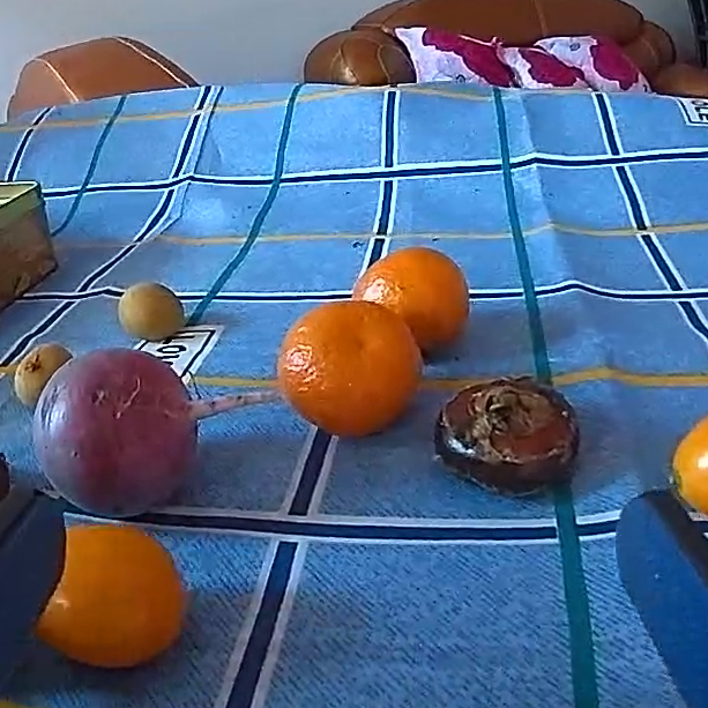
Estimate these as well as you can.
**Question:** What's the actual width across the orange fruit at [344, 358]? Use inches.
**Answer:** 1.8

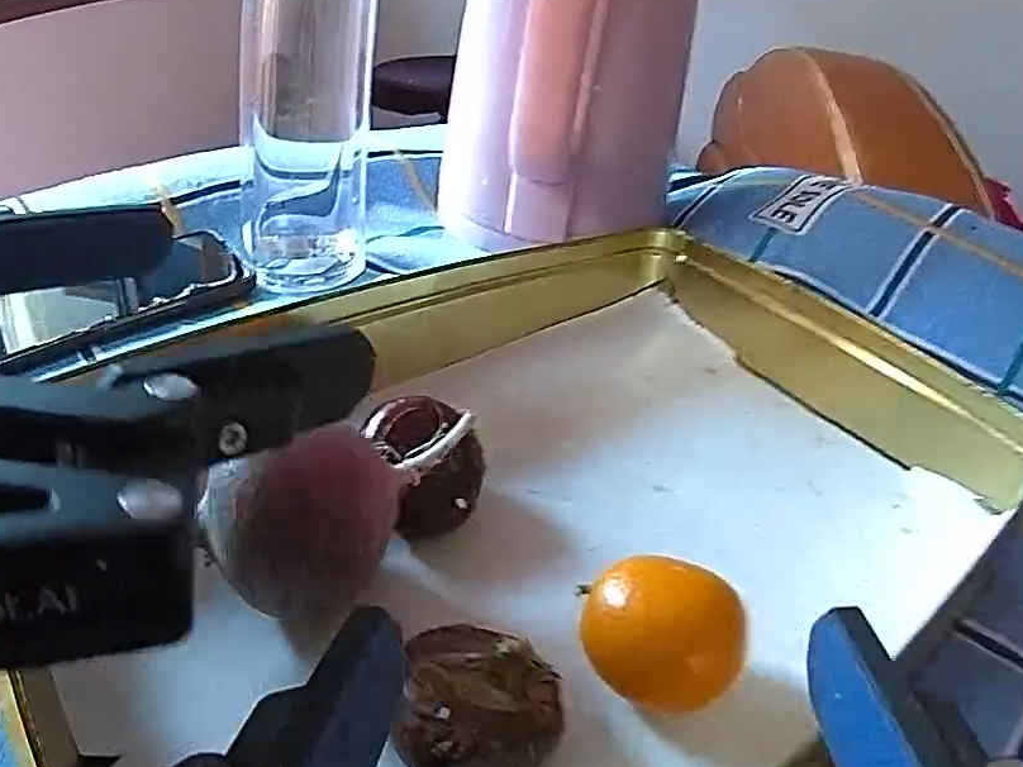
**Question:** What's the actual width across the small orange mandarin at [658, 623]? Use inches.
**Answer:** 1.5

